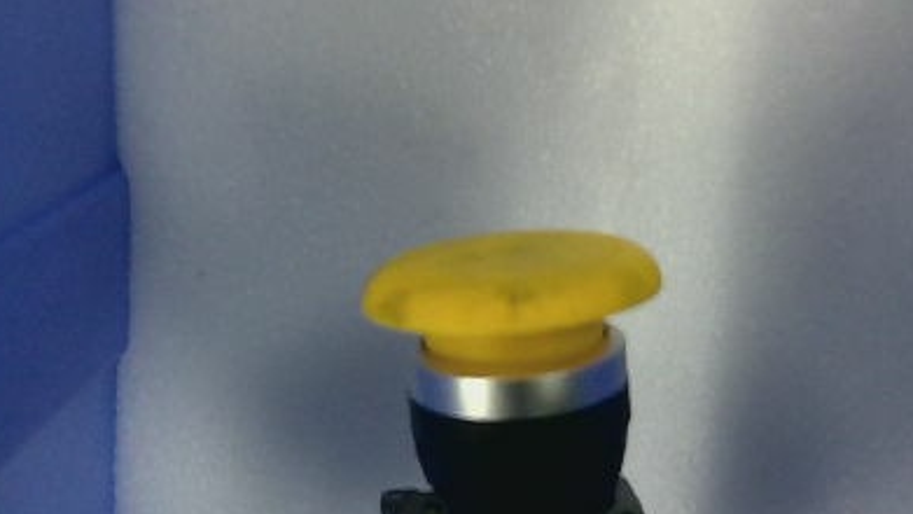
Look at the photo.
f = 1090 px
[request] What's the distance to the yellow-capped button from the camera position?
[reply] 138 mm
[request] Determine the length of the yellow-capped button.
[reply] 36 mm
